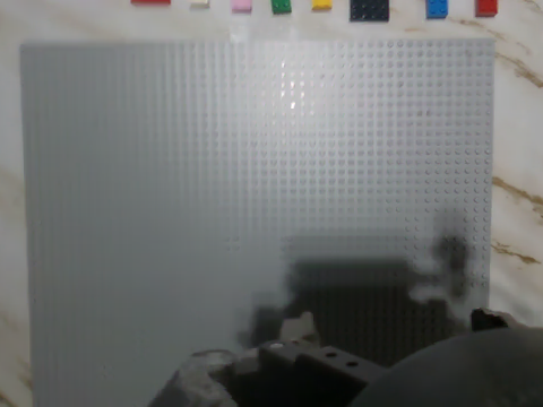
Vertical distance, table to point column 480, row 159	0.000 m
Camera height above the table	0.422 m
